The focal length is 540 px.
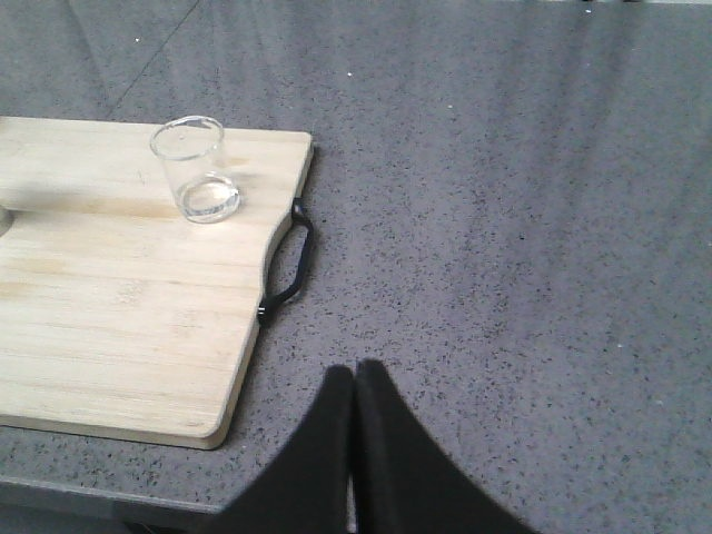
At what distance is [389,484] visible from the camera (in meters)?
0.073

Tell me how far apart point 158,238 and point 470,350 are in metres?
0.228

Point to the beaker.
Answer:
(197, 169)

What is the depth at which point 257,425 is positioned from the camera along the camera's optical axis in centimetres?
30.6

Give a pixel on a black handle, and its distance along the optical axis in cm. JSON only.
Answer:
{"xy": [306, 253], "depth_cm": 38.1}

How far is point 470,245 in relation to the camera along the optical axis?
0.396 meters

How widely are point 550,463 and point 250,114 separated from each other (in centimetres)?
39.9

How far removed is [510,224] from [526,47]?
0.942 ft

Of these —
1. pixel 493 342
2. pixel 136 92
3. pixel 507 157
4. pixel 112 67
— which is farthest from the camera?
pixel 112 67

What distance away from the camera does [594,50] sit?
1.930 feet

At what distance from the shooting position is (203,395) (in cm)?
30.0

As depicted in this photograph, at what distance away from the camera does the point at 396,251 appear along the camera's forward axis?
394 millimetres

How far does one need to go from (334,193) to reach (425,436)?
367 mm

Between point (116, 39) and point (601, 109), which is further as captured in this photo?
point (116, 39)

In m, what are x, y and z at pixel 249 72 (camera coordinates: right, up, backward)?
(-0.117, 0.193, -0.580)

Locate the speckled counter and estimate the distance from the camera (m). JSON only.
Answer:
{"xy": [511, 224], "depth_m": 0.410}

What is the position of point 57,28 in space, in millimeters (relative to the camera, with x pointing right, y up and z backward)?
(-368, 275, -666)

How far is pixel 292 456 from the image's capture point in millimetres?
79

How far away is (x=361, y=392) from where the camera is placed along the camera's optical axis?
100mm
